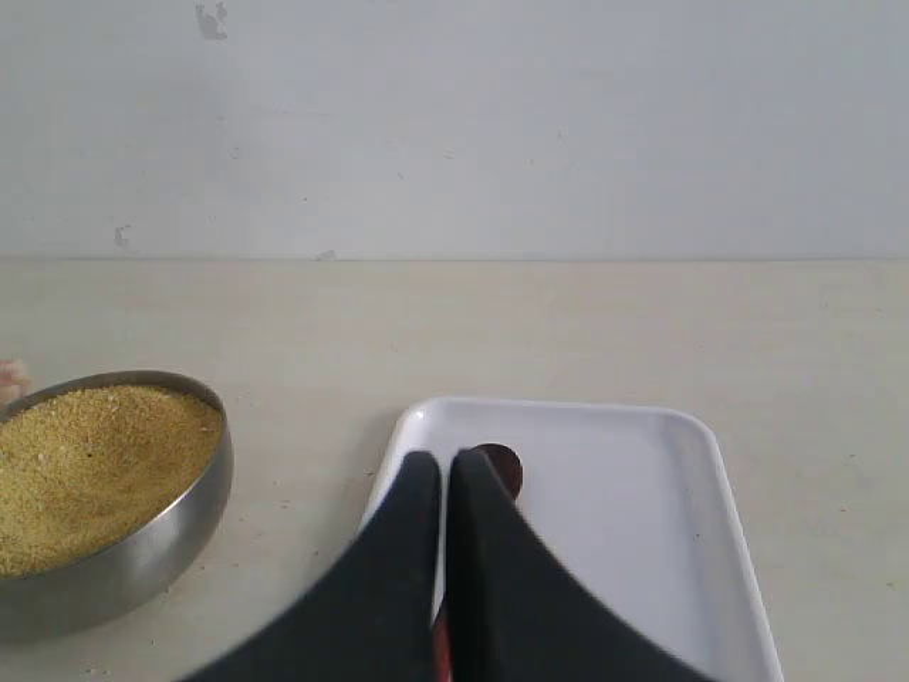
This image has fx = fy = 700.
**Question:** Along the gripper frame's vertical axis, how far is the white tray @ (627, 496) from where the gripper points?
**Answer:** You'd move 16.8 centimeters down.

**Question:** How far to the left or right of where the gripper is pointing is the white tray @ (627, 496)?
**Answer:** It comes to 10.3 centimeters to the right.

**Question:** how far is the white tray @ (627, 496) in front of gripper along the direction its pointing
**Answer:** Still 23.7 centimeters.

